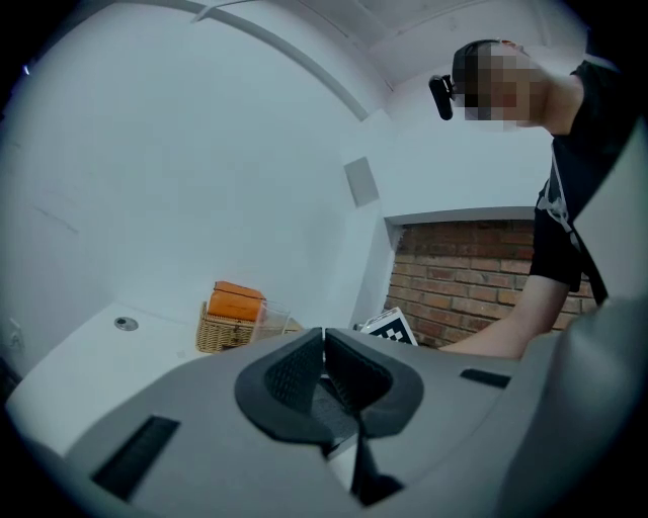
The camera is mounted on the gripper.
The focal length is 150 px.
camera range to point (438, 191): 52 centimetres
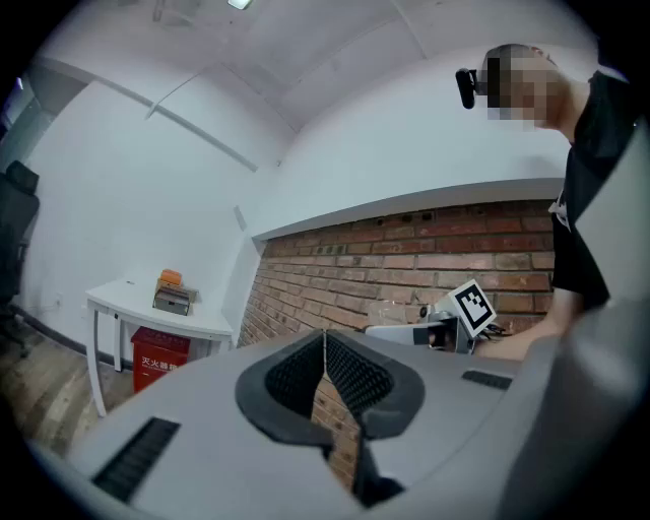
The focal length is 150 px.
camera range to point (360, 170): 62 centimetres
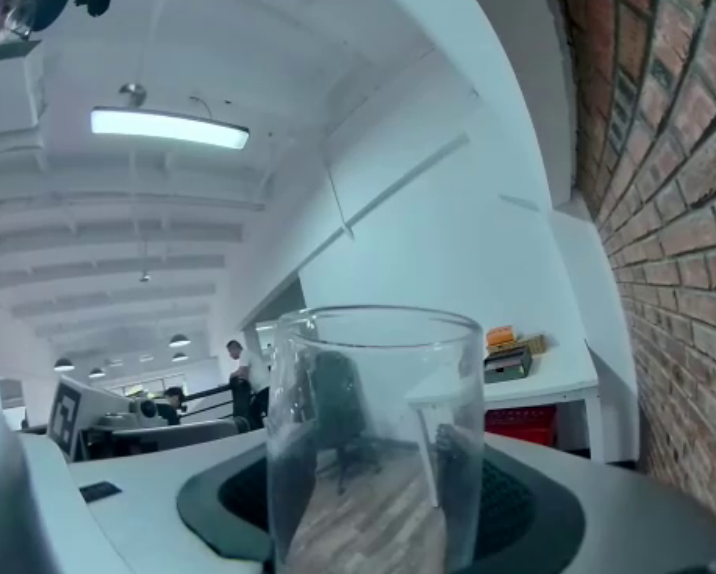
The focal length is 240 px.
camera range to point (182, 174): 246 centimetres
